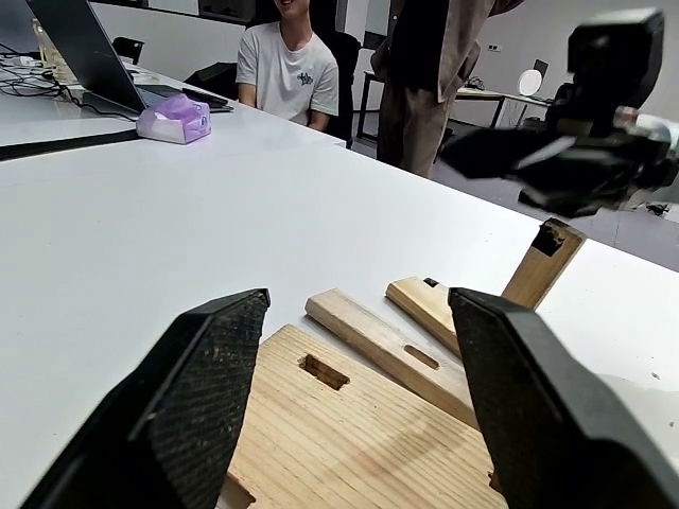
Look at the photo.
<question>please estimate depth for point 440,367
I need it in cm.</question>
<answer>24.3 cm</answer>
<question>Which is further into the scene, point 315,37 or the board near 350,444?</question>
<answer>Point 315,37</answer>
<question>Is point 223,373 or point 422,282 the nearer one?</question>
<answer>Point 223,373</answer>
<question>nearer the camera? point 233,319 or point 563,154</question>
<answer>Point 233,319</answer>
<question>In this picture, how far from the camera is point 494,305 in cm?</question>
<answer>7.5 cm</answer>
<question>How far is point 563,154 away from the board near 350,444 in cm?</question>
<answer>19.4 cm</answer>
<question>Work out how far point 494,305 is from point 422,282. I need it in cm.</question>
<answer>26.9 cm</answer>
